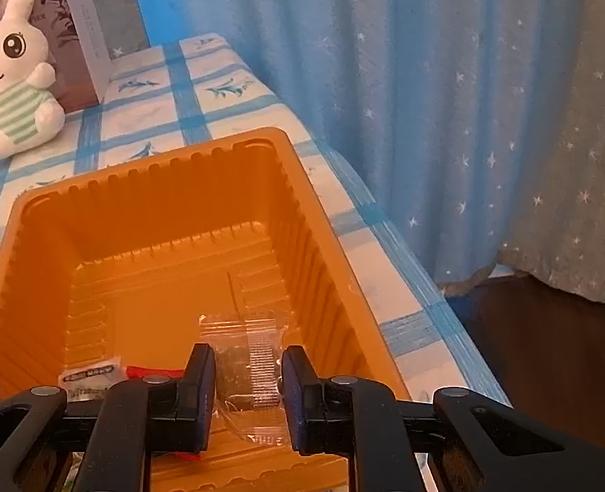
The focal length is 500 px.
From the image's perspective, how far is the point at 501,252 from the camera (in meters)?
1.248

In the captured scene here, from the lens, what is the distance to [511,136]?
97.4 centimetres

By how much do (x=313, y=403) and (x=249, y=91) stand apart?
526mm

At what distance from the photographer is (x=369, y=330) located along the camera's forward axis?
233 mm

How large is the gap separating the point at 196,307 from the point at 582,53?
0.941 metres

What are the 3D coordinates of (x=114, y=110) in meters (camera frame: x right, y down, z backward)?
(-0.235, -0.171, -0.594)

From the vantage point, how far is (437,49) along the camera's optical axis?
0.844 m

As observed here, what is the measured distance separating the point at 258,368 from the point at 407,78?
82.8 centimetres

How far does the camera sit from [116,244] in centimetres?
38.5

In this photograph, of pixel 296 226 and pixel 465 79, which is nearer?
pixel 296 226

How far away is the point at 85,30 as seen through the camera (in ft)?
1.909

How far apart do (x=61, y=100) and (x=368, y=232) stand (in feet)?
1.482

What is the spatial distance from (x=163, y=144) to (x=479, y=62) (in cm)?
64.0

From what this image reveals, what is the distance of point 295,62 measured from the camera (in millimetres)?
833

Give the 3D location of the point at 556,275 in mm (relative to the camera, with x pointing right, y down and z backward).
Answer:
(683, 81, -1242)

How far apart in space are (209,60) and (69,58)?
204 mm

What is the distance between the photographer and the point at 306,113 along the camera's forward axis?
2.946ft

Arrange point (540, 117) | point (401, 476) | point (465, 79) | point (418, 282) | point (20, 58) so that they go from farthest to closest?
point (540, 117), point (465, 79), point (20, 58), point (418, 282), point (401, 476)

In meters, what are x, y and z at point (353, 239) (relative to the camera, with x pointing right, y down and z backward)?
(0.038, -0.004, -0.373)

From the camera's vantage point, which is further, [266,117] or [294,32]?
[294,32]

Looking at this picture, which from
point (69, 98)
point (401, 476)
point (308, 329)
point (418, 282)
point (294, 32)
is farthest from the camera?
point (294, 32)

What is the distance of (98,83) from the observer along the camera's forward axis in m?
0.616

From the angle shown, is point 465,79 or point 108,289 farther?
point 465,79
